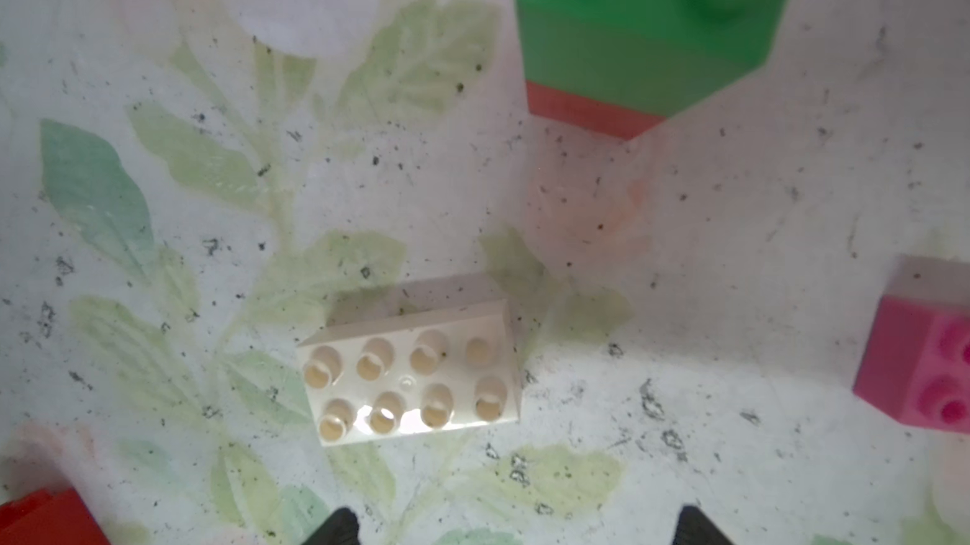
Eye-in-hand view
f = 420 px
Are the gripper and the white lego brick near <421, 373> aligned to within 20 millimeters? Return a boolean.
False
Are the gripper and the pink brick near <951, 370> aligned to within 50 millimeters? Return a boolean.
False
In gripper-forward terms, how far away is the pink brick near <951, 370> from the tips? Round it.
3 centimeters
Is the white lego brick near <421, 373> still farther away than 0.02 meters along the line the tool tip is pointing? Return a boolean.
True
